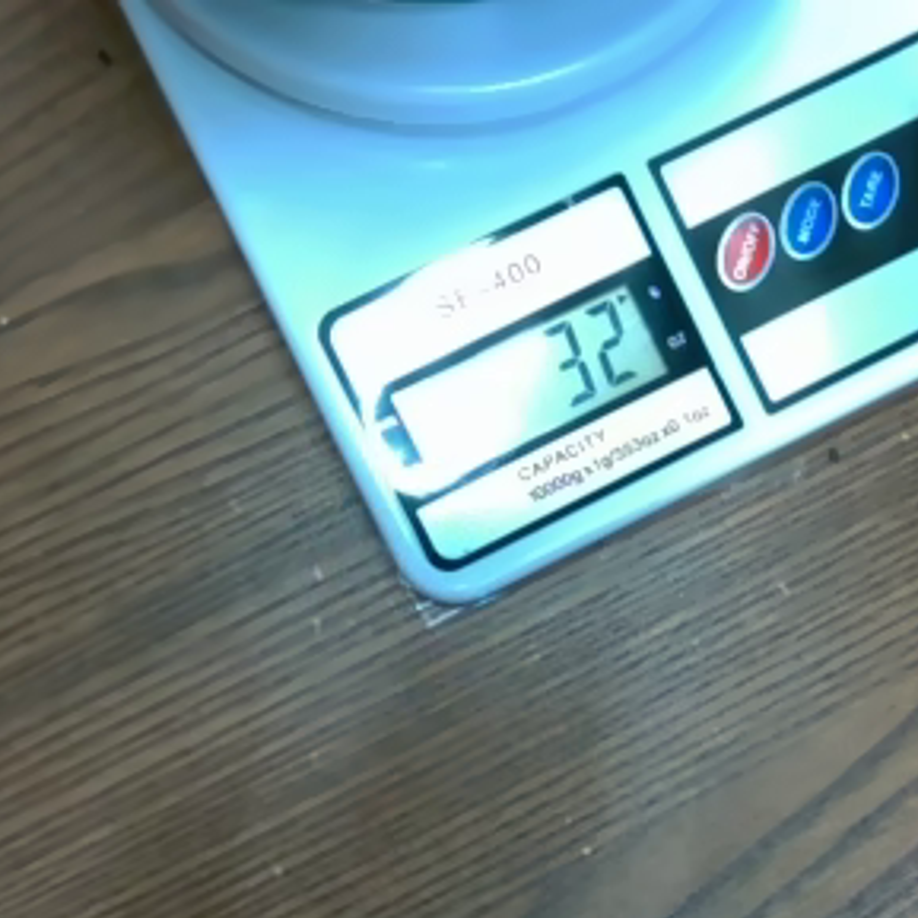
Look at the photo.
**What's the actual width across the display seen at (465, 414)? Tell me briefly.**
In reality, the display seen at (465, 414) is 0.8 inches wide.

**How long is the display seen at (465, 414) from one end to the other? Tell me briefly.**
The longest visible dimension of the display seen at (465, 414) is 2.2 inches.

